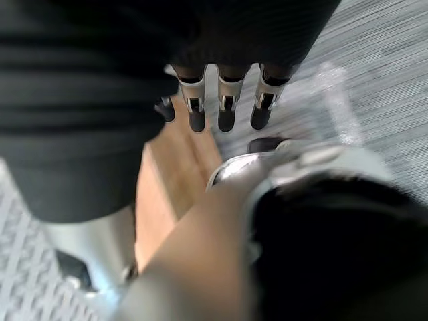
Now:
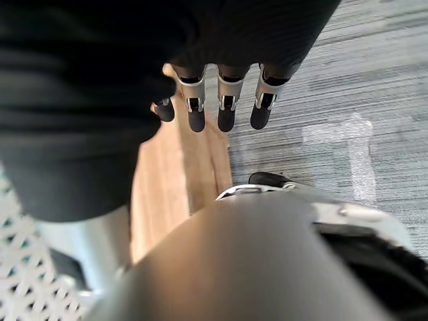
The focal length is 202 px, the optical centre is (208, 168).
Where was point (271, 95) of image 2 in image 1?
on the gripper
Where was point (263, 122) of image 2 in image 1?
on the gripper
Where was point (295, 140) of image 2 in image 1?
hidden
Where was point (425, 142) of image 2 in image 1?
[400, 74]
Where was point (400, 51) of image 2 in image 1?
out of view
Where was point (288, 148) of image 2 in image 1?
hidden
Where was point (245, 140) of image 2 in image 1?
hidden
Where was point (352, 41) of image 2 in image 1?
out of view
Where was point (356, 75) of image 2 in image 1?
hidden
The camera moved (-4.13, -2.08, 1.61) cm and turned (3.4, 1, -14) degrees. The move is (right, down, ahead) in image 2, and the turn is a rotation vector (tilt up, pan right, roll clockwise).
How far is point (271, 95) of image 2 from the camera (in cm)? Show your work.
Same point in image 1: it moves with the camera, so can't triangulate
Depth by eye ≈ 13.8 cm
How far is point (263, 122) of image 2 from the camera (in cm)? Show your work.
Same point in image 1: it moves with the camera, so can't triangulate
Depth by eye ≈ 16.3 cm
